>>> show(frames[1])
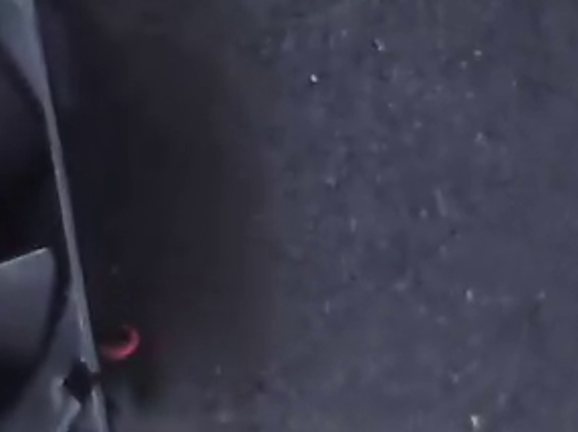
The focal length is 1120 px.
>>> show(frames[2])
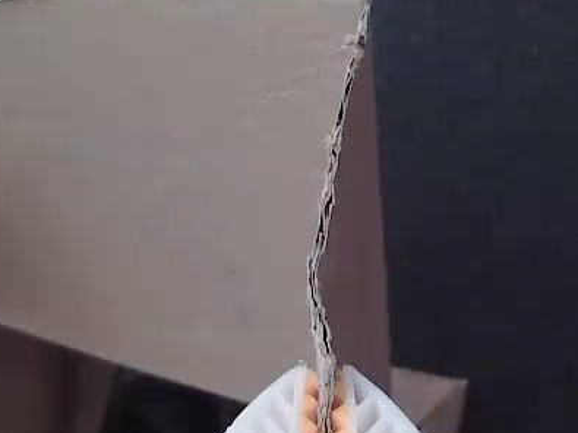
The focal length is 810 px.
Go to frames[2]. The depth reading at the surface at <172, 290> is 208 mm.
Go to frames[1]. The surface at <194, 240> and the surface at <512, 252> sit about 58 mm from each other.
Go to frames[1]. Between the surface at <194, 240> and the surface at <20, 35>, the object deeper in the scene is the surface at <194, 240>.
